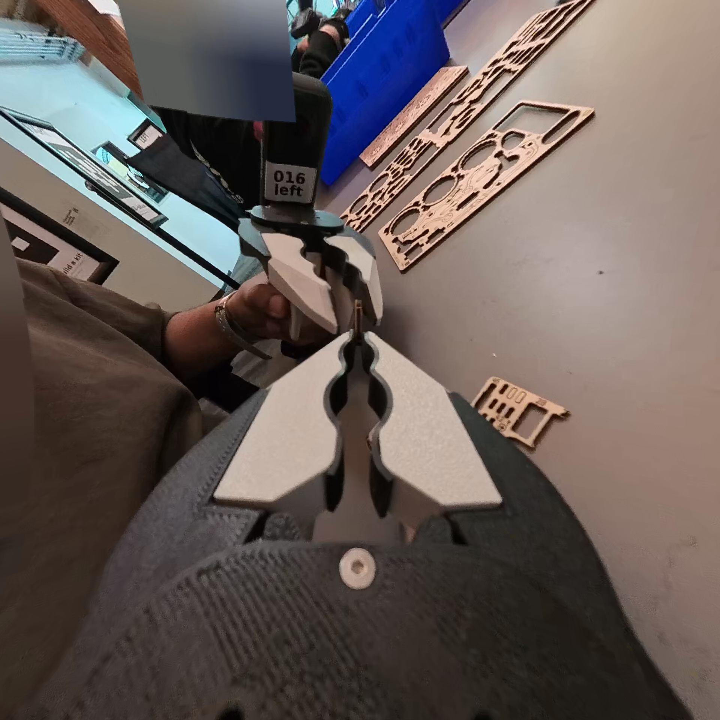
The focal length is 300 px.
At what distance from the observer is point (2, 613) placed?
133 millimetres

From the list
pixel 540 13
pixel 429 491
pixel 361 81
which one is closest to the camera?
pixel 429 491

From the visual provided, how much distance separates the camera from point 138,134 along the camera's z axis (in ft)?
4.460

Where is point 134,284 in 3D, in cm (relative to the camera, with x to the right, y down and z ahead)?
(-257.8, -86.2, 344.7)

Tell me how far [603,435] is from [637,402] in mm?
18

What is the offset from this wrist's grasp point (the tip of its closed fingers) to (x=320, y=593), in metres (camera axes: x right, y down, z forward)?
(-0.006, 0.051, -0.106)

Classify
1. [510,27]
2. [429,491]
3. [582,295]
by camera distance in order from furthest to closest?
[510,27]
[582,295]
[429,491]

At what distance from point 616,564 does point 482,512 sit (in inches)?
3.06

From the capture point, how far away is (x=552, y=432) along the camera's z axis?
130 mm

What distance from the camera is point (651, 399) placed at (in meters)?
0.114

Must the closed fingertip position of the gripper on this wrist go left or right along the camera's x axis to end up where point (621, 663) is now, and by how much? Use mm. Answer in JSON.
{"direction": "right", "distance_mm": 37}

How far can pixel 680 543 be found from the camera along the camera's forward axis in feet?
0.304

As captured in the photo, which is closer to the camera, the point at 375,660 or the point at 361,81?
the point at 375,660

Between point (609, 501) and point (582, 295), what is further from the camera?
point (582, 295)

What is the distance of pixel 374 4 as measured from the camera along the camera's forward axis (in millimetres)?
931

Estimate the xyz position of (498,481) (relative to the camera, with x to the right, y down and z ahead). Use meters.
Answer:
(0.031, 0.027, 0.068)

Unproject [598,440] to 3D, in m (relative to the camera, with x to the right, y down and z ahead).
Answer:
(0.093, 0.032, 0.118)

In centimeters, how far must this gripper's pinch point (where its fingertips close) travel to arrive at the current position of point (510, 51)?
41.4

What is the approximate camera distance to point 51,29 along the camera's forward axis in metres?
3.735

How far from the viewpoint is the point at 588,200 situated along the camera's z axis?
0.176 m

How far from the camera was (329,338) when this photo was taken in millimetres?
276

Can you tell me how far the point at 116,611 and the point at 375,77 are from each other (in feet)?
2.066

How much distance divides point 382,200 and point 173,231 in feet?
14.972

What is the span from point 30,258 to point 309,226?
73.6 centimetres

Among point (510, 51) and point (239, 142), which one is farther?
point (239, 142)

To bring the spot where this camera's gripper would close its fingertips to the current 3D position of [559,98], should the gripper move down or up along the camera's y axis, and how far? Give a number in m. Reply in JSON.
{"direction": "up", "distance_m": 0.194}

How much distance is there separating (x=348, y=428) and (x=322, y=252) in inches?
4.97
